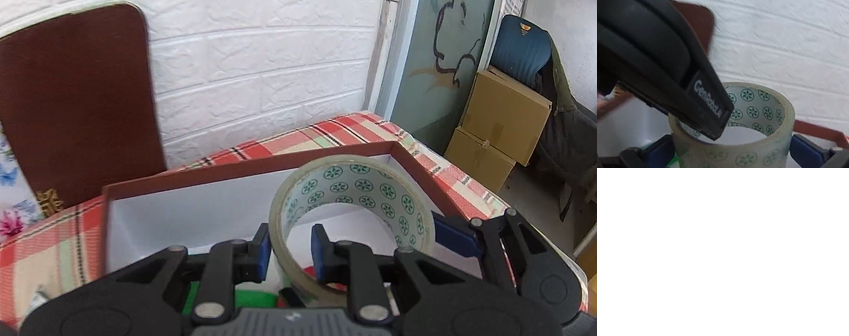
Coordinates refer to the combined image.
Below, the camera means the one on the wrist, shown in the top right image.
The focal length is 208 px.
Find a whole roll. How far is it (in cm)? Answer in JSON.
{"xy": [738, 162], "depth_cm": 9.7}
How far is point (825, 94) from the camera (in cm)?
49.4
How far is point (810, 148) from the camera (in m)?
0.106
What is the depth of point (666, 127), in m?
0.285
